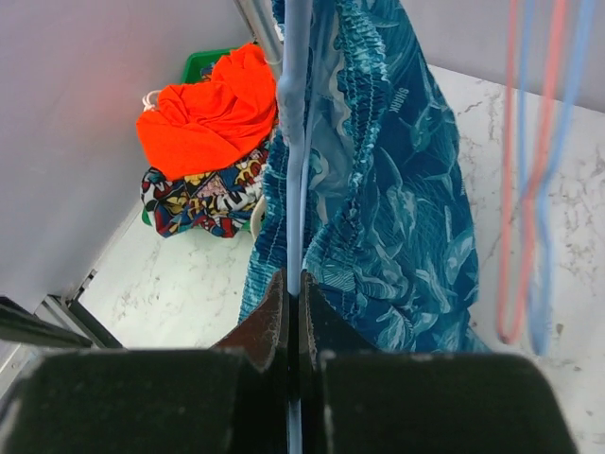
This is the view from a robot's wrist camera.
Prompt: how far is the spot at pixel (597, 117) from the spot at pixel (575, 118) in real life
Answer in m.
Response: Best guess: 0.028 metres.

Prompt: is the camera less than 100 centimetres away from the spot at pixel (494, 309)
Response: Yes.

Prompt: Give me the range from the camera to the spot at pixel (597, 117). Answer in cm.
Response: The depth is 53.7 centimetres.

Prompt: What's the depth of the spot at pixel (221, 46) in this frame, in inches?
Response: Approximately 31.7 inches.

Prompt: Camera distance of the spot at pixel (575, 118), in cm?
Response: Around 54.6 centimetres.

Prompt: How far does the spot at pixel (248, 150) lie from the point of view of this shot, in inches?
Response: About 23.7 inches from the camera.

